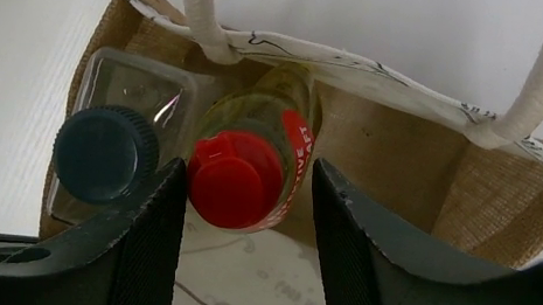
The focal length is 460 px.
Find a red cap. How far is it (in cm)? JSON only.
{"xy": [237, 180], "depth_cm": 12.7}
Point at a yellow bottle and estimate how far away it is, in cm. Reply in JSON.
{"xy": [250, 160], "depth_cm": 13.0}
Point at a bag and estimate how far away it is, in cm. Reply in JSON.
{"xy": [465, 172], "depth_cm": 27.6}
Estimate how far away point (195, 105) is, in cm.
17.7
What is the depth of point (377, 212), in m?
0.10
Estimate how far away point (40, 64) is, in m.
0.35
